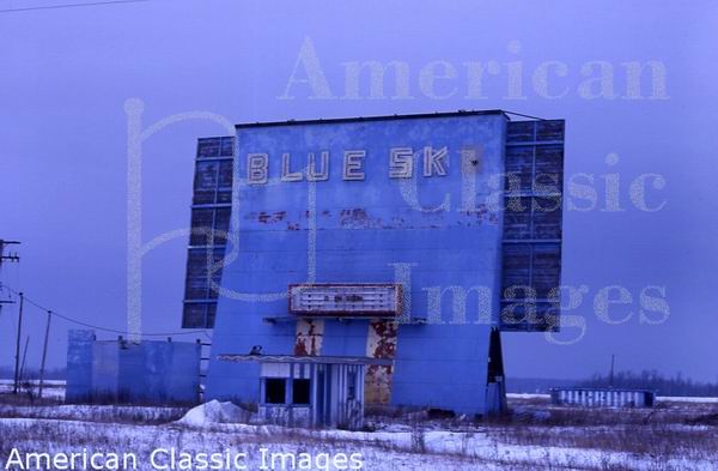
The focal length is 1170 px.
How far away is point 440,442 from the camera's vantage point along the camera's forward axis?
29688 mm

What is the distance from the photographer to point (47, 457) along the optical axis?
21156 millimetres

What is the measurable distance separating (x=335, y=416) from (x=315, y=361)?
1.83 m

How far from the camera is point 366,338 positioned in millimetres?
46719

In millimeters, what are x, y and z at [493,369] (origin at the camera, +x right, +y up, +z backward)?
(5266, -5243, -45875)

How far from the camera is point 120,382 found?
5197 centimetres

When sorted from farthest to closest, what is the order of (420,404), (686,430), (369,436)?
(420,404)
(686,430)
(369,436)

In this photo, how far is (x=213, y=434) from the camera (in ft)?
94.4

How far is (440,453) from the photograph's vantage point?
26344 mm

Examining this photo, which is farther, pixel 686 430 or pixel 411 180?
pixel 411 180

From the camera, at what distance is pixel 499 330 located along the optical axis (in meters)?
45.6

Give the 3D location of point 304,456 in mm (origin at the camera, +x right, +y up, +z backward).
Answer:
(-1087, -4397, -23422)

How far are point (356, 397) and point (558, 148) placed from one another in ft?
49.5

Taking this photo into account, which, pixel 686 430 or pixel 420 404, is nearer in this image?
pixel 686 430

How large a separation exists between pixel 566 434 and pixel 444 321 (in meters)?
12.0

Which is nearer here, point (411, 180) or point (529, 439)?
point (529, 439)

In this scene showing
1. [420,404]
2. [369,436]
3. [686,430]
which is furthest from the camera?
[420,404]

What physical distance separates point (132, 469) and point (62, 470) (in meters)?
1.19

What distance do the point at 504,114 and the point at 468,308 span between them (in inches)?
314

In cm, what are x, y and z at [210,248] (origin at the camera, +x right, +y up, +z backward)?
(-652, -58, -5134)

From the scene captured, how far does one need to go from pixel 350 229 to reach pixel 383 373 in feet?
20.2

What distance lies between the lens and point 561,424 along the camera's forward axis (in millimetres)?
42531

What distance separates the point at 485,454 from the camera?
86.9 ft
